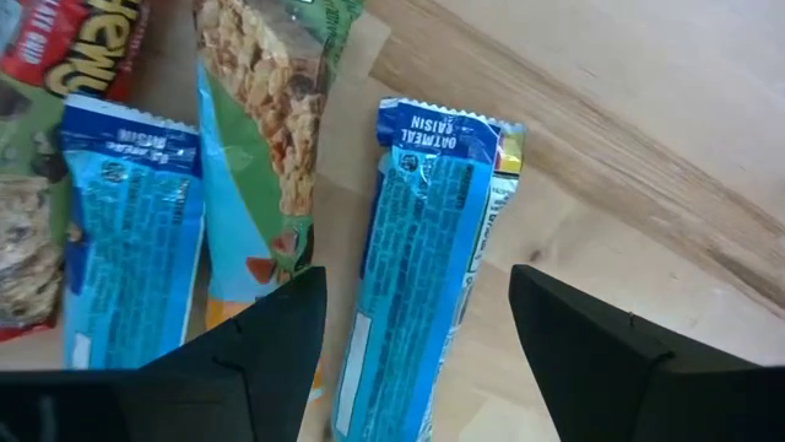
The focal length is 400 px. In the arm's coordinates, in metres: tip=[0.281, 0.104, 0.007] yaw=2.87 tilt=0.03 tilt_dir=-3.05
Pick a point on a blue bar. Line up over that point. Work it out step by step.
Blue bar: at (422, 233)
Spot straight below the gripper: (428, 285)
Offset right in the picture ≈ -0.002 m
Offset up in the picture ≈ 0.016 m
Picture right, in the arm's axes = (cos(yaw), sin(yaw)) = (cos(2.87), sin(2.87)) = (-0.963, 0.268)
Picture up, in the arm's axes = (-sin(yaw), cos(yaw)) = (-0.268, -0.963)
Move = offset right × picture right + offset up × picture up = -0.002 × (-0.963, 0.268) + 0.016 × (-0.268, -0.963) = (-0.002, -0.016) m
Goal = tip + move = (0.281, 0.104) + (-0.002, -0.016) = (0.279, 0.088) m
Distance to move = √((-0.002)² + (-0.016)²) = 0.016 m
Lined up before the move (within 0.02 m)? 0.016 < 0.02, so yes
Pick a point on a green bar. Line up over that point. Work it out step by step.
Green bar: at (250, 135)
Spot straight below the gripper: (428, 285)
Offset right in the picture ≈ -0.041 m
Offset up in the picture ≈ 0.043 m
Picture right, in the arm's axes = (cos(yaw), sin(yaw)) = (cos(2.87), sin(2.87)) = (-0.963, 0.268)
Picture up, in the arm's axes = (-sin(yaw), cos(yaw)) = (-0.268, -0.963)
Move = offset right × picture right + offset up × picture up = -0.041 × (-0.963, 0.268) + 0.043 × (-0.268, -0.963) = (0.028, -0.052) m
Goal = tip + move = (0.281, 0.104) + (0.028, -0.052) = (0.309, 0.052) m
Distance to move = √(0.028² + (-0.052)²) = 0.059 m
Lined up before the move (within 0.02 m)? 0.059 ≥ 0.02, so no
